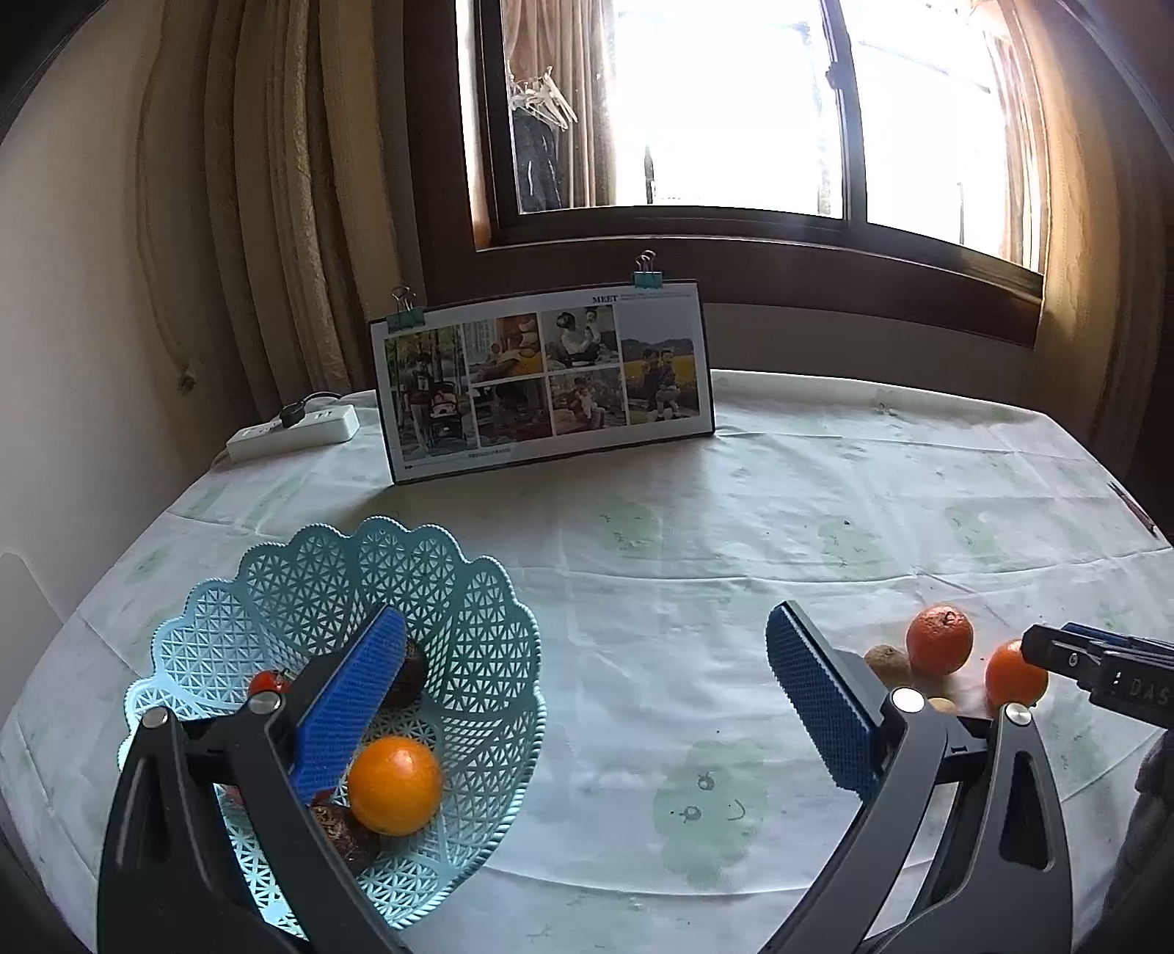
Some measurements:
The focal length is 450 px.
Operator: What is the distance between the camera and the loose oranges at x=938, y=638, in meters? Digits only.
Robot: 0.161
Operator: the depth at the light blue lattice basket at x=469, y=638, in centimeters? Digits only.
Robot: 19.9
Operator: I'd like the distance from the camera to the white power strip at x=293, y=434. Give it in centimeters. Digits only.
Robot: 44.7
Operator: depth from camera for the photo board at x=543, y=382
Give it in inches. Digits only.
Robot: 14.7
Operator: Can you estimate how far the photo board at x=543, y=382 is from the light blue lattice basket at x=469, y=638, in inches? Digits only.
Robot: 9.3
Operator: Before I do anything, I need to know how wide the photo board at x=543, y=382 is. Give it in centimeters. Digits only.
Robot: 13.9
